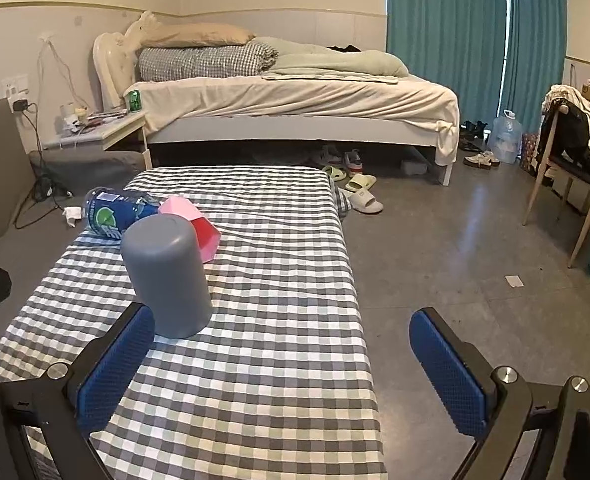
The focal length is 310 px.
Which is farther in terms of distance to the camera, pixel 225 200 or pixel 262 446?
pixel 225 200

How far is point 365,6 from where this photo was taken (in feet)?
7.72

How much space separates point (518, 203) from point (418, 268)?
1.15 metres

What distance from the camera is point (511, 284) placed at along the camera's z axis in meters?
1.04

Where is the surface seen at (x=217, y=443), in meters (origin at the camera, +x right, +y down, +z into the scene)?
(-0.056, 0.153, 0.186)

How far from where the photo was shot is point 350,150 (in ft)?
6.30

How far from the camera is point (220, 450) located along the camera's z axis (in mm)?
182

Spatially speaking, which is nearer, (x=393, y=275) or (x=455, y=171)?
(x=393, y=275)

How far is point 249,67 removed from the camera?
1540 millimetres

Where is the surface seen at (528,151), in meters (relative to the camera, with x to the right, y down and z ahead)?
(2.118, -0.746, 2.085)

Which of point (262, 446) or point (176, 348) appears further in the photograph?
point (176, 348)

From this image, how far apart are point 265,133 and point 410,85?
87.5cm

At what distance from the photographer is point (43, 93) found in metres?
0.95

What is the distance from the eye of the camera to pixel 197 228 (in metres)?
0.34

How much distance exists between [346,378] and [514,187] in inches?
90.65

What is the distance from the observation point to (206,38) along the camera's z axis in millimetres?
1530

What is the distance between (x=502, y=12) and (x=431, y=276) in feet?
11.48
